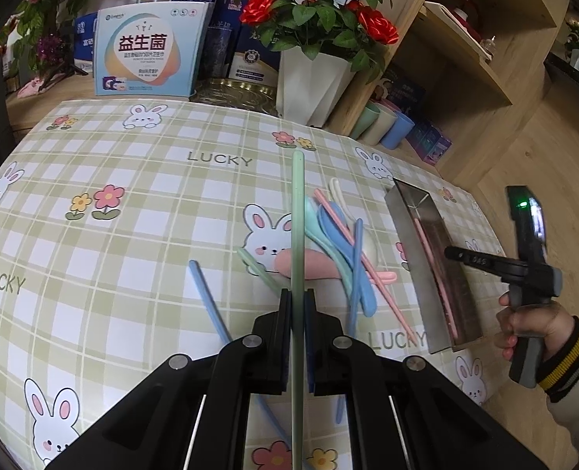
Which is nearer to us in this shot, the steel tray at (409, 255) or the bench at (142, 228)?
The bench is the nearer one.
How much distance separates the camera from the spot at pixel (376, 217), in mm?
It's about 353 mm away.
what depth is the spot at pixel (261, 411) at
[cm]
It's 15.6 cm away.
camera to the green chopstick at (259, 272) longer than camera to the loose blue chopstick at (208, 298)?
yes
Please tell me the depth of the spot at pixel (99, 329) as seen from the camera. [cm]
That's 14.6 cm.
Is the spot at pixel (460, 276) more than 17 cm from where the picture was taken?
yes
